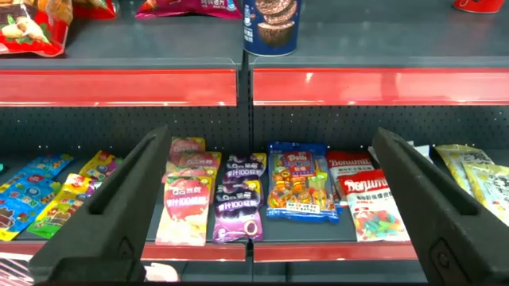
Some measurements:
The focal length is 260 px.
From where the picture was taken, the candy bags is about 0.621 m away.
The candy bags is roughly 0.154 m across.
